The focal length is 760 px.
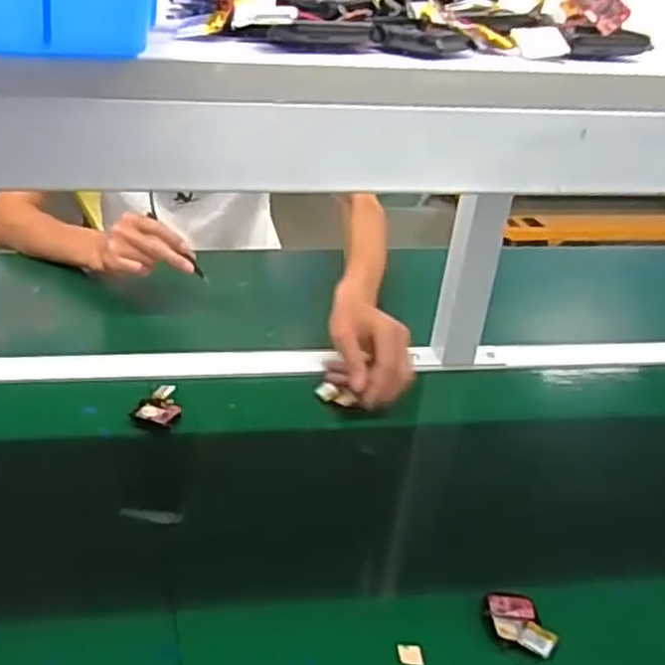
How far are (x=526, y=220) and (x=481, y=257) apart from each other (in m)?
1.896

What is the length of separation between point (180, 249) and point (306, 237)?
4.621ft

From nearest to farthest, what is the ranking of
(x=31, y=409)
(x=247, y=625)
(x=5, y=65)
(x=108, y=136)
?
(x=5, y=65) < (x=108, y=136) < (x=247, y=625) < (x=31, y=409)

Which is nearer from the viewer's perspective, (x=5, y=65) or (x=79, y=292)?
(x=5, y=65)

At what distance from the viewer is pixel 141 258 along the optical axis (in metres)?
0.877

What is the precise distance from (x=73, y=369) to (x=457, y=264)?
1.436 ft

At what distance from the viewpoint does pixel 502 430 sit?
977 mm

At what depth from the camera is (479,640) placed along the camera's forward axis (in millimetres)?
598

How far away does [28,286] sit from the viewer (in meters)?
0.939

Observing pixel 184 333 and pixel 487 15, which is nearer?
pixel 487 15

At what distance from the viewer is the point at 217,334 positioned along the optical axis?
3.402ft

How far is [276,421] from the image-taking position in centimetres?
78.5

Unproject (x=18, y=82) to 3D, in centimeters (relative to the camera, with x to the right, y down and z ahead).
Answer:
(-12.6, -10.0, 28.0)

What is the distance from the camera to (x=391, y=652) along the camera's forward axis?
58.8cm

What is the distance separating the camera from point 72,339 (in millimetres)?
917

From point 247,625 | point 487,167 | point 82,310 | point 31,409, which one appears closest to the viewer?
point 487,167

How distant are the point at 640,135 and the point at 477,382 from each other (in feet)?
2.100

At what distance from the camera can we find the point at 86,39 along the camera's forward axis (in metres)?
0.257

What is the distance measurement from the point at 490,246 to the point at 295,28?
1.797 feet

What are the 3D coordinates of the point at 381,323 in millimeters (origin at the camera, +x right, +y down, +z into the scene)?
(46, -12, 815)

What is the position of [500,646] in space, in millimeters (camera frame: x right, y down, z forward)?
(113, 220, 597)

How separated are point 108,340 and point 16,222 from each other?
21.3 cm

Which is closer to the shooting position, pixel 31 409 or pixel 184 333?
pixel 31 409
